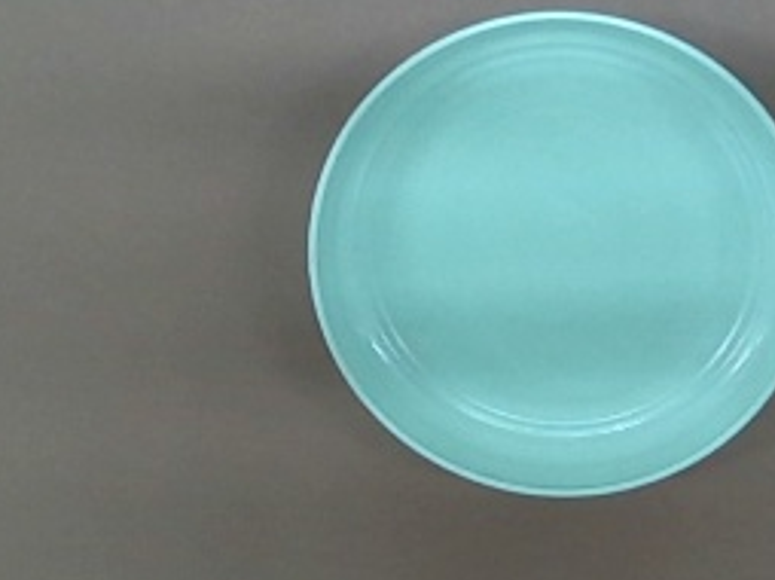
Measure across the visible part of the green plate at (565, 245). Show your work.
Physical span ≈ 19.2 cm
Opposite edges: (455, 467), (669, 39)
Apparent span = √((669 − 455)² + (467 − 39)²) = 479 px
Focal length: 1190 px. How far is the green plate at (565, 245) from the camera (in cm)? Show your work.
Depth = focal length × physical span ÷ apparent span = 1190 × 19.2 ÷ 479 = 47.7 cm
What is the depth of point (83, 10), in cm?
47.0
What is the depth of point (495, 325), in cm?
48.9
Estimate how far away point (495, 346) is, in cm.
49.1
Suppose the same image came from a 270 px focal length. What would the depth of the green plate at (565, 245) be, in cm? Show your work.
Depth = focal length × physical span ÷ apparent span = 270 × 19.2 ÷ 479 = 10.8 cm
